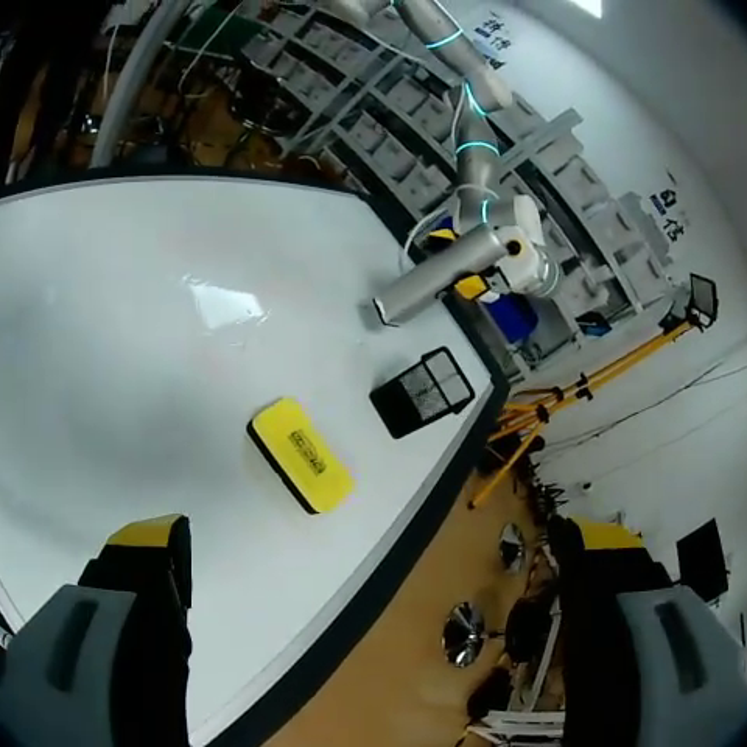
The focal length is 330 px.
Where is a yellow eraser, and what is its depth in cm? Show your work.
Location: (282, 431)
Endpoints: (266, 409), (337, 506)
Size in the image = sqrt((337 - 266)^2 + (506 - 409)^2) = 120 px
True size ≈ 11.2 cm
Depth = focal length * true size / size in the image = 330 * 11.2 / 120 = 30.8 cm
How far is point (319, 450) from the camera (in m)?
0.305
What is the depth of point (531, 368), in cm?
200.1
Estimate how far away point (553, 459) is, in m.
2.401
